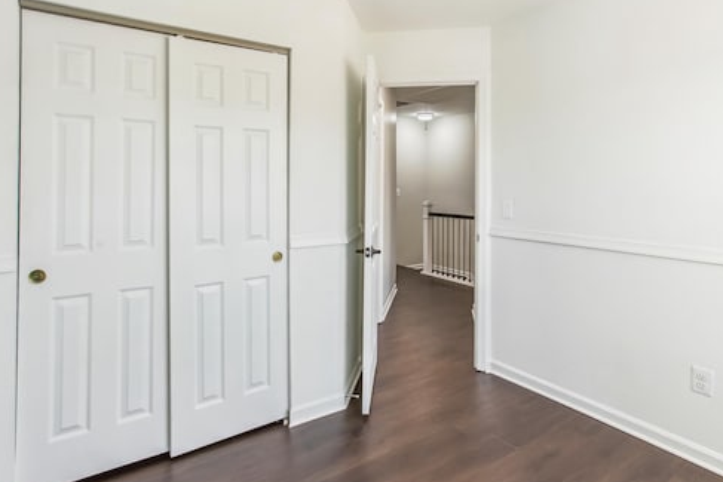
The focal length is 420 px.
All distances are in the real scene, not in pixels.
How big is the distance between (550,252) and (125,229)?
2333 mm

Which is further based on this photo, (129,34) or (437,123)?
(437,123)

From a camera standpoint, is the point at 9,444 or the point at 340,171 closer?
the point at 9,444

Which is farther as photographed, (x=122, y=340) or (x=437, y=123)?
(x=437, y=123)

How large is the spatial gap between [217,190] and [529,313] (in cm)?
205

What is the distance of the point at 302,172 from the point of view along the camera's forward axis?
2.30 m

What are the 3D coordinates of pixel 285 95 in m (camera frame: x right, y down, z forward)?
(-0.40, -0.79, 2.25)

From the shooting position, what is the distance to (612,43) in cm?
216

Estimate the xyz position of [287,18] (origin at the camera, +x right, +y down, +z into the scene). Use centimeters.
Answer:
(-39, -119, 221)

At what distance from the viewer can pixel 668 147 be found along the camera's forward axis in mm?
1968

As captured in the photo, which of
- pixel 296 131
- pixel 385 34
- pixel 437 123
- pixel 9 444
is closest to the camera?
pixel 9 444

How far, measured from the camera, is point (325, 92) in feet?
7.69

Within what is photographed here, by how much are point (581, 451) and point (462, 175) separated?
4.75 metres

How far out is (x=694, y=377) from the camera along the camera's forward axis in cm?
193

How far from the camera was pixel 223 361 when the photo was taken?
2.18 meters

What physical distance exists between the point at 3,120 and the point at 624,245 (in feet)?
9.40

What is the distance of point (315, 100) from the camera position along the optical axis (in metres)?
2.31

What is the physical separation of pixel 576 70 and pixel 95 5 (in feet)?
7.99

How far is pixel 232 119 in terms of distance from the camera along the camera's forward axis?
6.96 ft

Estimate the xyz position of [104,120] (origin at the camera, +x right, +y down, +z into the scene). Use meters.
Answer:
(-1.11, -0.52, 1.86)

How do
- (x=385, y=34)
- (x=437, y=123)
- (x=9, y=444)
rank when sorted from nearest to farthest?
(x=9, y=444)
(x=385, y=34)
(x=437, y=123)

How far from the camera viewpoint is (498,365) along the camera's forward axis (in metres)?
2.93

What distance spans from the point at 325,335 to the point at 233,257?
71 cm
